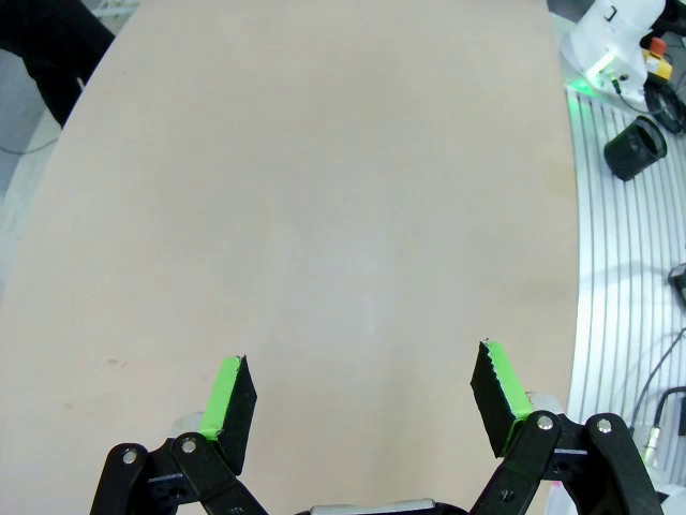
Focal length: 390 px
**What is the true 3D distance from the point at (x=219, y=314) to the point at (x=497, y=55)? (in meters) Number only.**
0.464

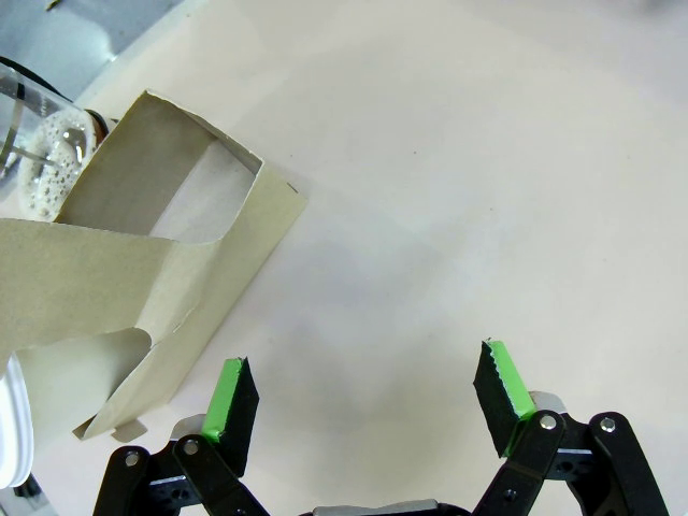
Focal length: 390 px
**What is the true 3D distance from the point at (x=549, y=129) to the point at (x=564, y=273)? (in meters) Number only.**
0.097

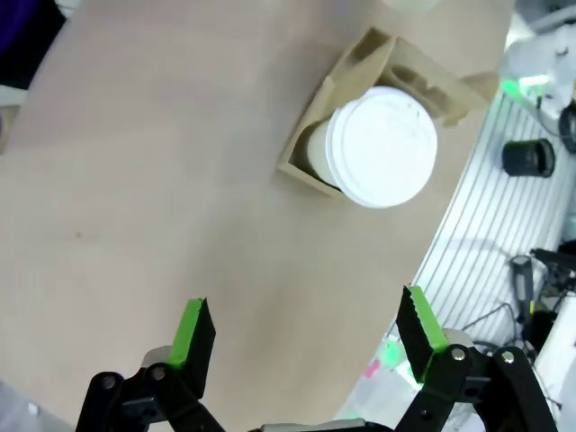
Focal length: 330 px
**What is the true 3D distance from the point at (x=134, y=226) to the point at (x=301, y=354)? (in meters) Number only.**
0.276

